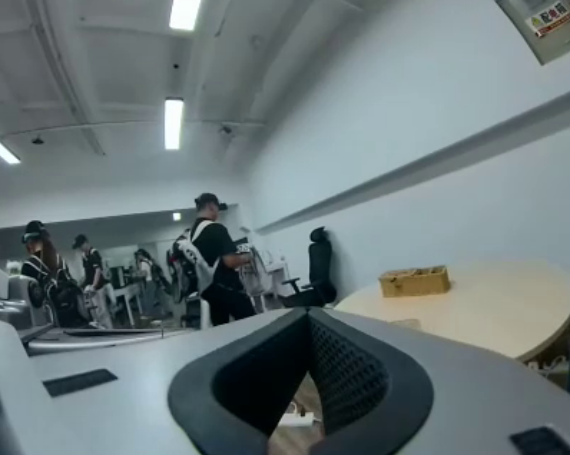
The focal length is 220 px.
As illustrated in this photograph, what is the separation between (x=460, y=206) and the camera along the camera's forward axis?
1199mm

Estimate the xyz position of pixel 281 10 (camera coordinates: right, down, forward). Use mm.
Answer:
(-114, -2074, 1499)

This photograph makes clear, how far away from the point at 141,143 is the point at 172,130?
1414 mm

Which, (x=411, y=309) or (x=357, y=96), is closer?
(x=411, y=309)

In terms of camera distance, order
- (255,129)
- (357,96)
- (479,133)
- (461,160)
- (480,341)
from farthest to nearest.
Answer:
(255,129)
(357,96)
(461,160)
(479,133)
(480,341)

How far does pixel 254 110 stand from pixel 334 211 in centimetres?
182.7

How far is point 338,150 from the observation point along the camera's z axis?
1948 millimetres

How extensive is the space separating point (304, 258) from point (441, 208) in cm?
201.6

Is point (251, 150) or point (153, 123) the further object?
point (251, 150)

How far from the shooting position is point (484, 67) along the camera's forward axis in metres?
0.733

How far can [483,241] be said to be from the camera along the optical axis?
110.0 cm

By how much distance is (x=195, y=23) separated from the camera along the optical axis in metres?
1.156

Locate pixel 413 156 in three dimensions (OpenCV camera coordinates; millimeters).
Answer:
(910, -495, 1316)

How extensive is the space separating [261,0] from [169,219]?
13.431 feet

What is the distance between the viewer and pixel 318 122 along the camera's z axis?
210.6cm

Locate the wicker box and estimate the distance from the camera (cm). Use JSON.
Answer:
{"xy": [414, 284], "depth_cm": 82.9}

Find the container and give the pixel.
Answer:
[407,324]

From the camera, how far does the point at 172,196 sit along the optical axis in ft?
12.191

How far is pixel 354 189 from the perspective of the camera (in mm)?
2028
